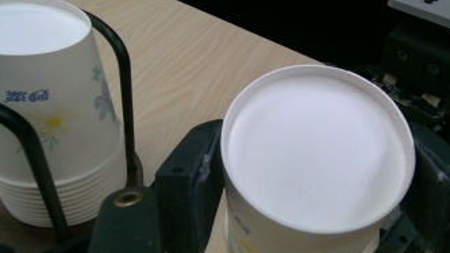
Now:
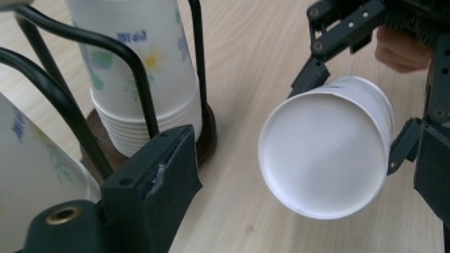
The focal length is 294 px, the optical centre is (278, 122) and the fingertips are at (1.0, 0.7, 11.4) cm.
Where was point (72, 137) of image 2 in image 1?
out of view
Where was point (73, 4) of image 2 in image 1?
out of view
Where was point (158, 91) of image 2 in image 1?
[63, 154]
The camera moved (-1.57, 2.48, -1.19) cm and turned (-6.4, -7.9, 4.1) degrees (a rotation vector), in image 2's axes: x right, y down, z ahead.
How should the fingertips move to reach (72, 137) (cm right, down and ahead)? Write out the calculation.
Same point in image 1: out of view, so can't triangulate
Depth by eye ≈ 24.5 cm
Right of the camera ≈ -17.4 cm
Down from the camera ≈ 1.3 cm
Offset = (right, down, depth) - fingertips = (-17.4, 1.3, 24.5) - (1.0, 0.7, 11.4) = (-18.4, 0.6, 13.1) cm
Between the fingers? no
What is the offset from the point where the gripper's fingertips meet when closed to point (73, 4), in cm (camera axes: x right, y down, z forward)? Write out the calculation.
Same point in image 1: out of view, so can't triangulate
Depth by eye ≈ 14.1 cm
Right of the camera = (x - centre x) * depth / focal length = (73 - 278) * 14.1 / 294 = -9.8 cm
Down from the camera = (y - centre y) * depth / focal length = (4 - 122) * 14.1 / 294 = -5.7 cm
Offset = (right, down, depth) - fingertips = (-9.8, -5.7, 14.1) - (1.0, 0.7, 11.4) = (-10.8, -6.4, 2.7) cm
Between the fingers? no
